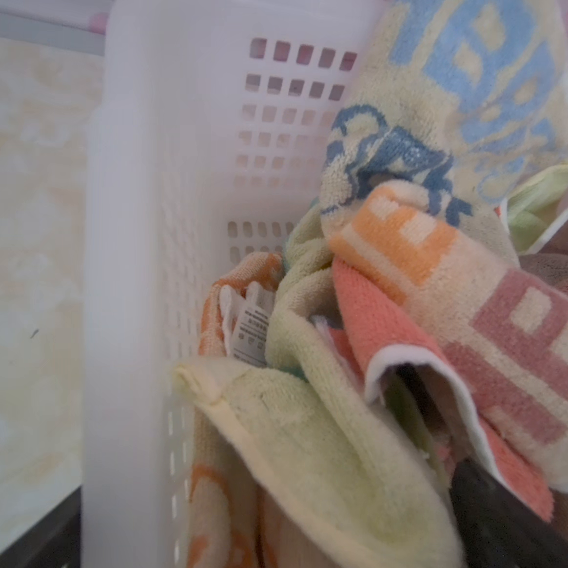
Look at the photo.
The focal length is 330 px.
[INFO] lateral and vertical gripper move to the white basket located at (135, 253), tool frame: Left by 0.039m / up by 0.057m
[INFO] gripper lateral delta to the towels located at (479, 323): Right by 0.060m
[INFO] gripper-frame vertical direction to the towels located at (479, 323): Up
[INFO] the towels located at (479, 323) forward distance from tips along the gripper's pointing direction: 0.023m
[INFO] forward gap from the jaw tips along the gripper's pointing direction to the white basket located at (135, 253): 0.021m
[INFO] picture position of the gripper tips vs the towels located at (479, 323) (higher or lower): Lower
